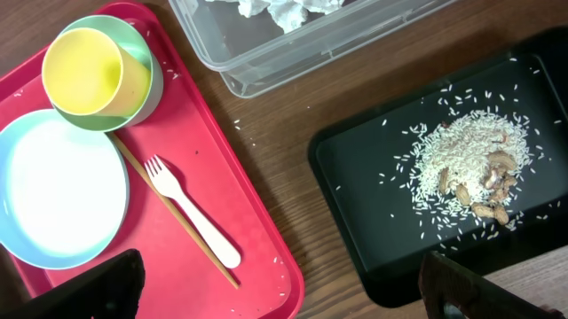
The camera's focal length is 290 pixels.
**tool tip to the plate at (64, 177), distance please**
36.1 cm.

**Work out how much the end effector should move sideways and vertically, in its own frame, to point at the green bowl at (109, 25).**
Shift 17.5 cm to the left and 7.4 cm up.

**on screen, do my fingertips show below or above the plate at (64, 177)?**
In the shot, the fingertips are below the plate at (64, 177).

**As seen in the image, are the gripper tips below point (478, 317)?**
No.

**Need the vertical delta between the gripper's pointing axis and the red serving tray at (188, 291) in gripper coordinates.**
Estimate: 20.6 cm down.

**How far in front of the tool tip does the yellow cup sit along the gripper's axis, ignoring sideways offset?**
21.0 cm from the fingertips.

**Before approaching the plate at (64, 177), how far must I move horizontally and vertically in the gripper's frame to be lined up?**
To center the plate at (64, 177) on the tool axis, the gripper moves 26.3 cm to the left and 9.2 cm down.

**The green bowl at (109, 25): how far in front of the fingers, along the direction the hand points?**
Approx. 24.5 cm.

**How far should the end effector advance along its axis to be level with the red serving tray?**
Around 16.4 cm forward.

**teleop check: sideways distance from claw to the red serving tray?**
Estimate: 10.8 cm to the left.

